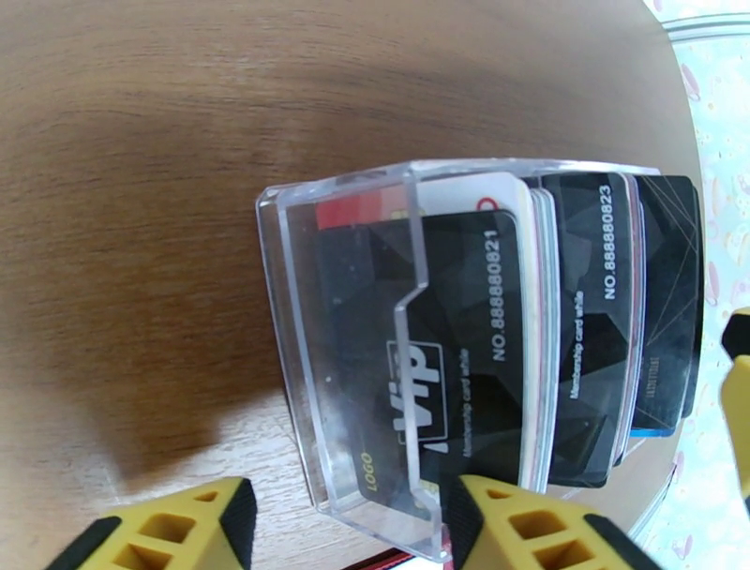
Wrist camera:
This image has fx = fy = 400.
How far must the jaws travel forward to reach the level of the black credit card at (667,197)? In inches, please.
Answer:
about 1.2in
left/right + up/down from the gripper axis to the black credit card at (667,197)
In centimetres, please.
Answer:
9.0cm right; 7.1cm up
